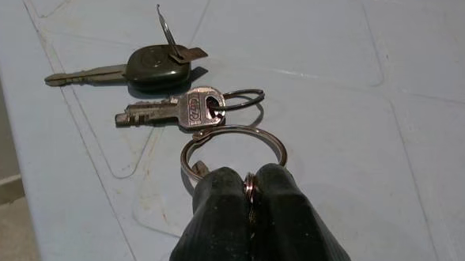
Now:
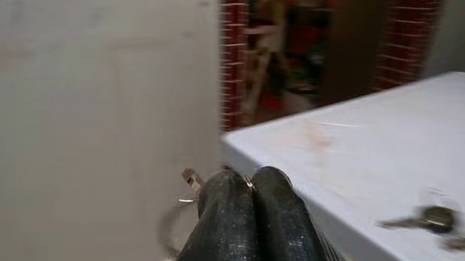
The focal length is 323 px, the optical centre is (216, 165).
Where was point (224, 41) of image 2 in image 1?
out of view
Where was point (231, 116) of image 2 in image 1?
out of view
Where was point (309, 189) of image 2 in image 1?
[0, 22]
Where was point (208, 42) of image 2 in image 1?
out of view
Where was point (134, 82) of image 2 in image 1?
out of view
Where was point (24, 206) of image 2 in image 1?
out of view
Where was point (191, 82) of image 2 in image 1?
out of view
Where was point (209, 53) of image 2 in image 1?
out of view
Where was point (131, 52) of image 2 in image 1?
out of view
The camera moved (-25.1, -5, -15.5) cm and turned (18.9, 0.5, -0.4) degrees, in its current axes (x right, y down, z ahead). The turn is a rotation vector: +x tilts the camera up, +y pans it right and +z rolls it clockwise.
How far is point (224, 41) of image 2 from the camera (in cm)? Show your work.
In image 1: out of view, so can't triangulate
Depth: about 87.1 cm
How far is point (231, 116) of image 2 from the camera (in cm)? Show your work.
In image 1: out of view, so can't triangulate
Depth: about 96.0 cm
